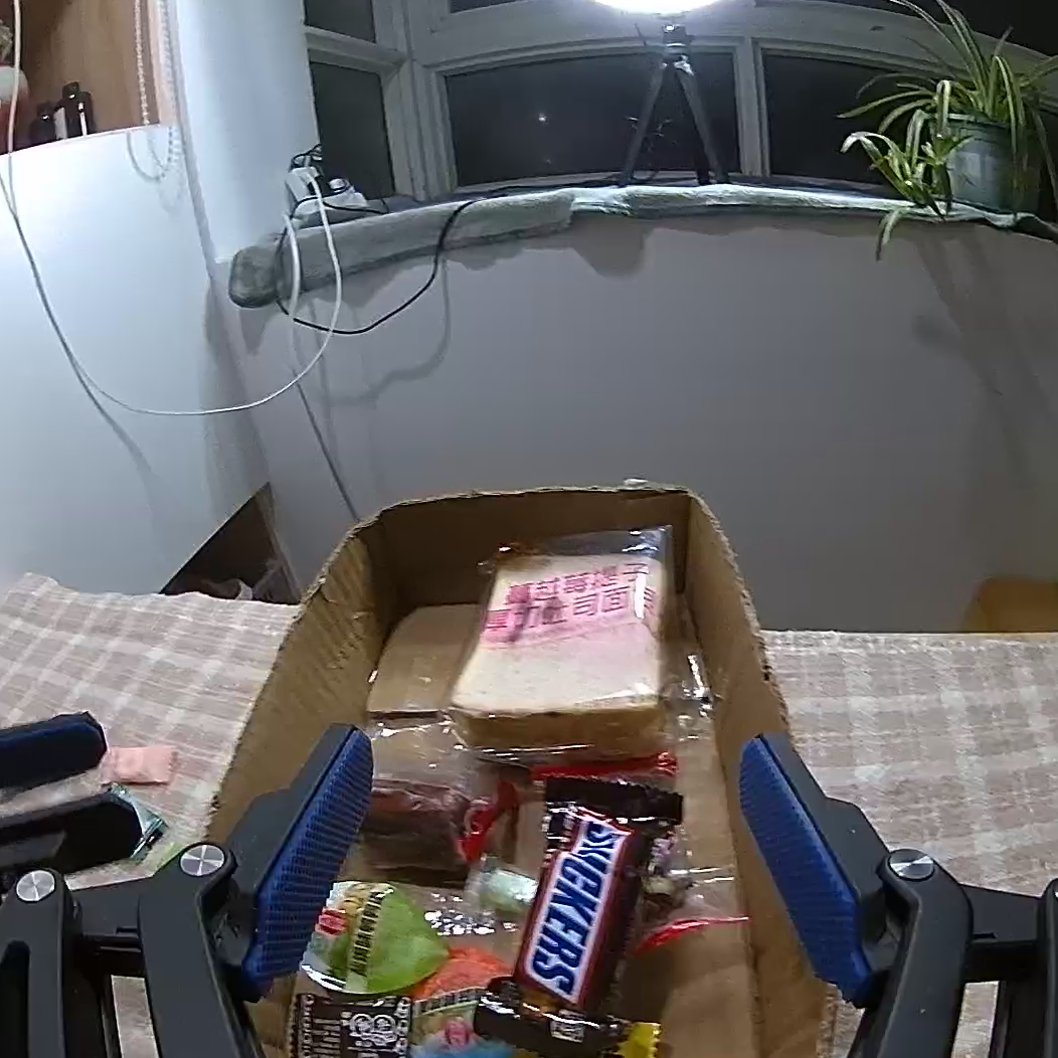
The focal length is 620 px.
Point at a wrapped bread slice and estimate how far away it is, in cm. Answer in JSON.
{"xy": [567, 664], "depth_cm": 23.0}
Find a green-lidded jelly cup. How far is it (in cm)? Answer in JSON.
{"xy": [375, 932], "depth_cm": 16.1}
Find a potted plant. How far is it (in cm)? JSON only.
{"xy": [958, 140], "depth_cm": 33.6}
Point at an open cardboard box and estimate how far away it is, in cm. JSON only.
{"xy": [749, 646], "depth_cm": 20.5}
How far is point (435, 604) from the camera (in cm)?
32.0
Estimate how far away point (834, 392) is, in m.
0.57
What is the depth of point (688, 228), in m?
0.51
